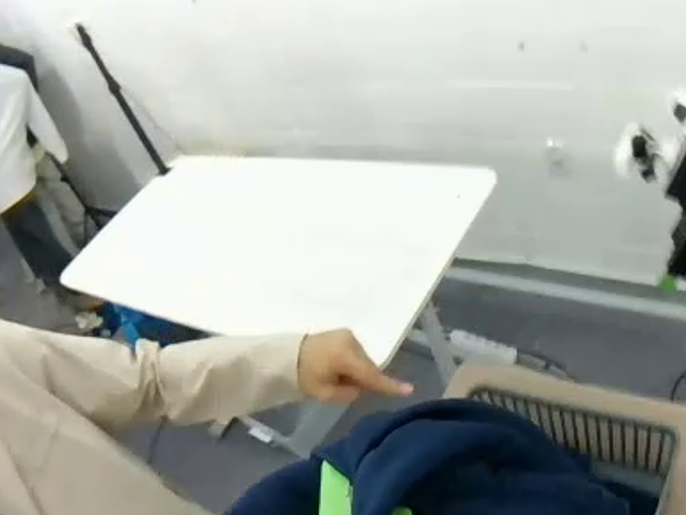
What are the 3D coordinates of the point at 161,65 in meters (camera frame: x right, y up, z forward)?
(-0.712, 0.758, 2.394)

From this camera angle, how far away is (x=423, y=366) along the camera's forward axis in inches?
87.70

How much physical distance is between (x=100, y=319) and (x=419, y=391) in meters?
1.653

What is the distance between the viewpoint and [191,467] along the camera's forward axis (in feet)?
7.296

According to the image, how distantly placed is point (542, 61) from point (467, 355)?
1.019 m

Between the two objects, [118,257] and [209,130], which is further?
[209,130]

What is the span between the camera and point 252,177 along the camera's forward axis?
1.765 metres

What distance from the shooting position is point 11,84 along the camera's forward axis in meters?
2.544

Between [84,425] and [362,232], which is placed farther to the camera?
[362,232]

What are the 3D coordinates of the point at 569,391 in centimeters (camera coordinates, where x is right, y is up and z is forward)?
(35.1, -20.4, 94.6)

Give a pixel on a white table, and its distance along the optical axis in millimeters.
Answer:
(278,243), 1488 millimeters

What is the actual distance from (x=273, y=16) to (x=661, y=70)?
3.852ft

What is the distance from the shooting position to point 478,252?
226.5 centimetres

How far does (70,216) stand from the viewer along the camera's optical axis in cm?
316.2

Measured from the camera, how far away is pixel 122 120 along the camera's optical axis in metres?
2.818

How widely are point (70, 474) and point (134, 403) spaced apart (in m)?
0.147

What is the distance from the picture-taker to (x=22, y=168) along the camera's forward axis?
2708 mm

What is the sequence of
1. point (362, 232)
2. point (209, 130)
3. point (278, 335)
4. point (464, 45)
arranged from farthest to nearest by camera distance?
point (209, 130)
point (464, 45)
point (362, 232)
point (278, 335)
